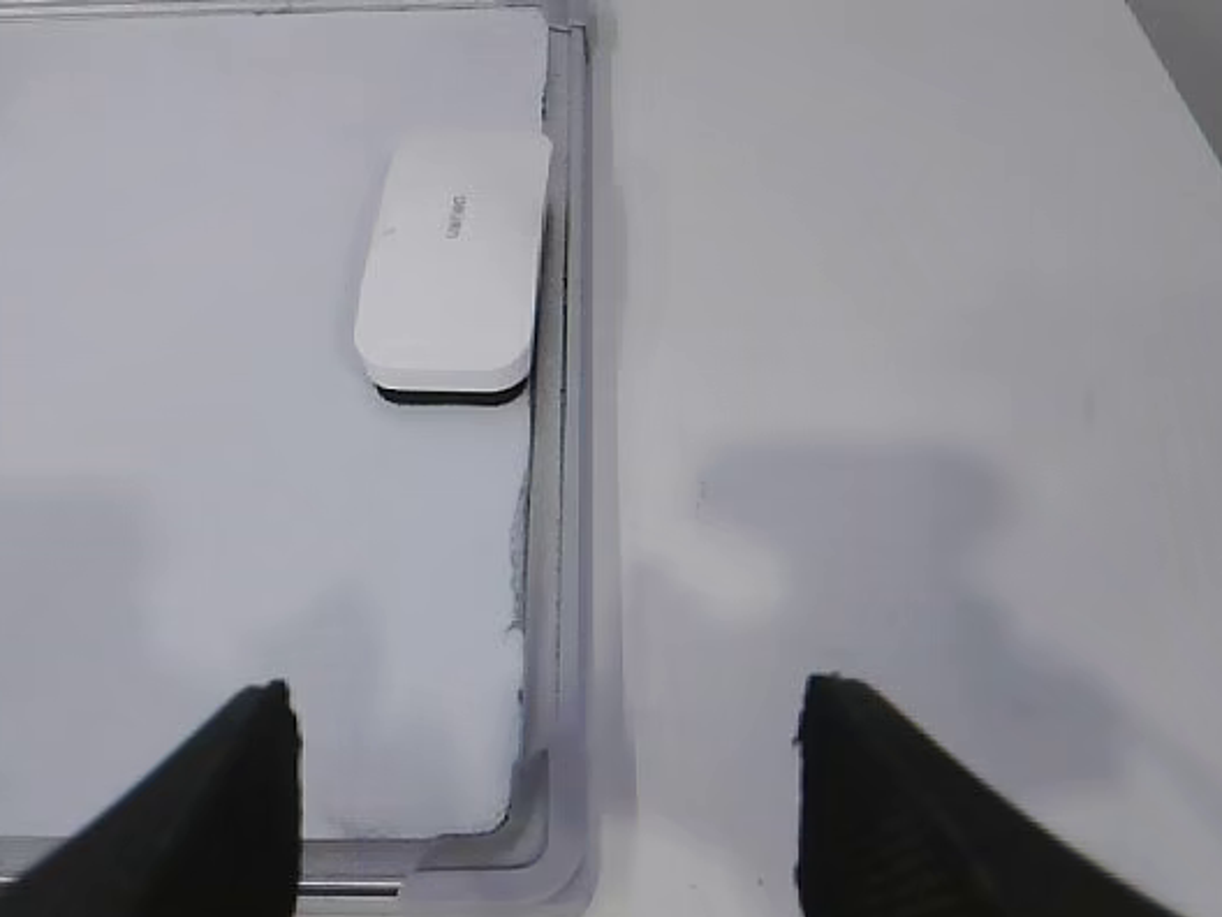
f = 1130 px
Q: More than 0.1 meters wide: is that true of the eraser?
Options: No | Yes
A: No
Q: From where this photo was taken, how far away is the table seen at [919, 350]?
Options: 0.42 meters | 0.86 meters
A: 0.42 meters
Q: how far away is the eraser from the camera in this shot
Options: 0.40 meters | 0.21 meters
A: 0.40 meters
